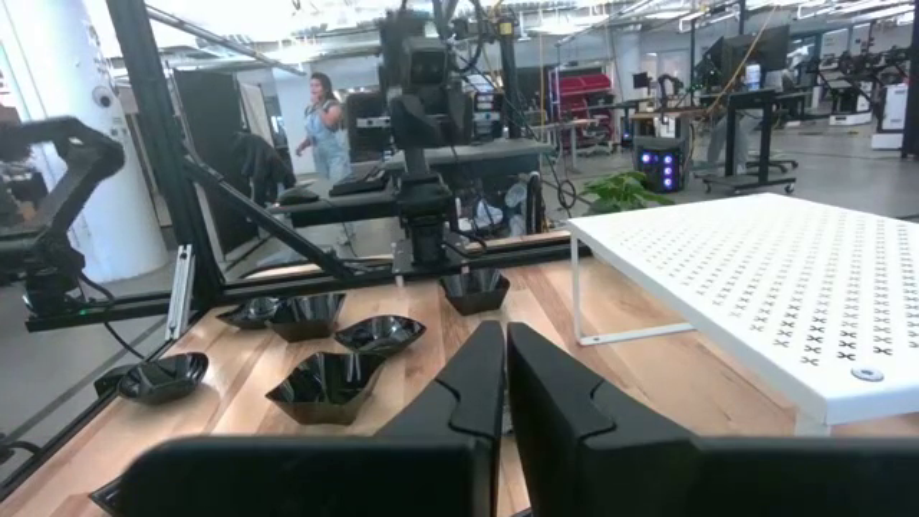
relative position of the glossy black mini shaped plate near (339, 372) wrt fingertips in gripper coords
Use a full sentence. The hand-frame displacement from the fingertips to the glossy black mini shaped plate near (339, 372) is 13.2 cm to the left, 21.8 cm down and 30.8 cm forward.
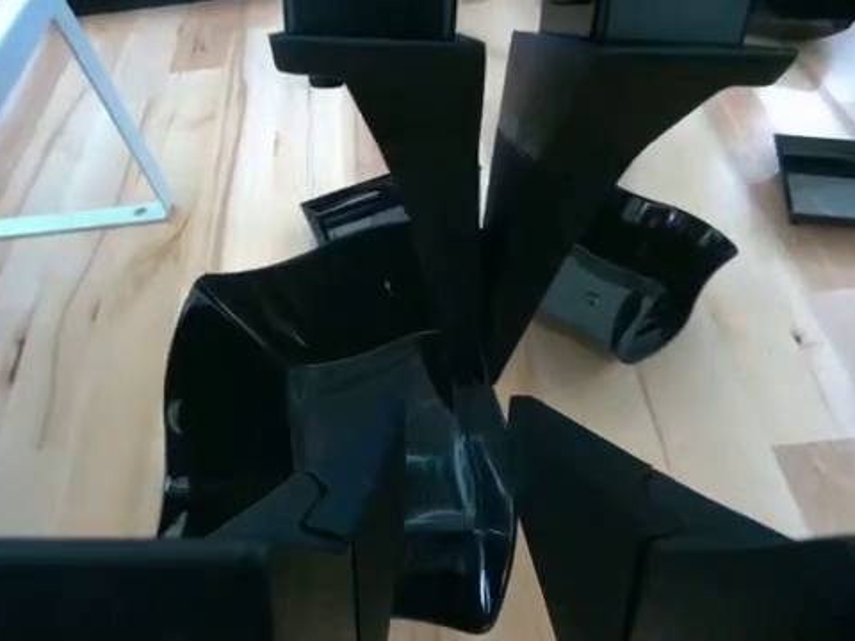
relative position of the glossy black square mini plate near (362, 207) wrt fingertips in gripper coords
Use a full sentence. The hand-frame displacement from the fingertips to the glossy black square mini plate near (362, 207) is 3.6 cm to the left, 0.9 cm up and 22.1 cm forward.
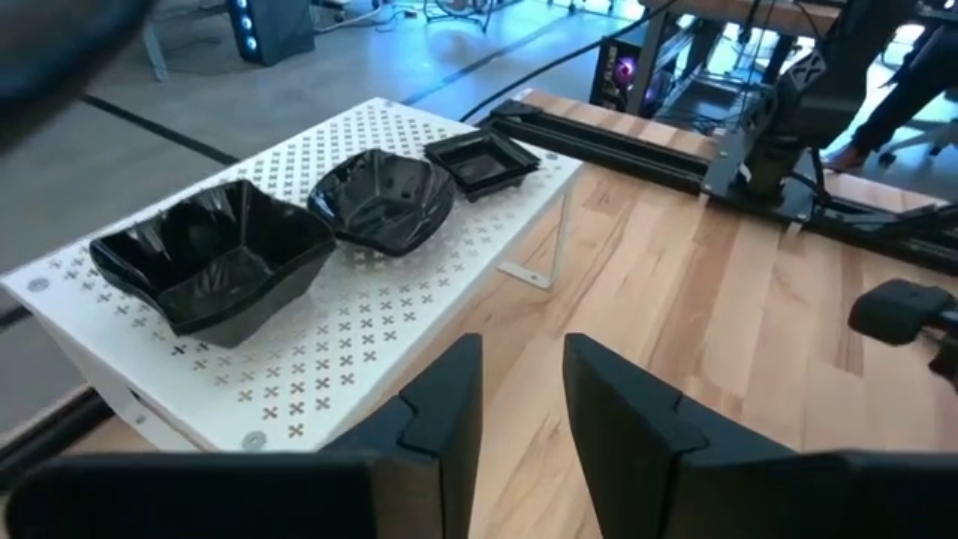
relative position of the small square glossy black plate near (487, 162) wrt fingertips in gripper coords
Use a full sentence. The hand-frame displacement from the fingertips to the small square glossy black plate near (487, 162) is 0.7 cm to the left, 1.2 cm up and 25.9 cm forward.
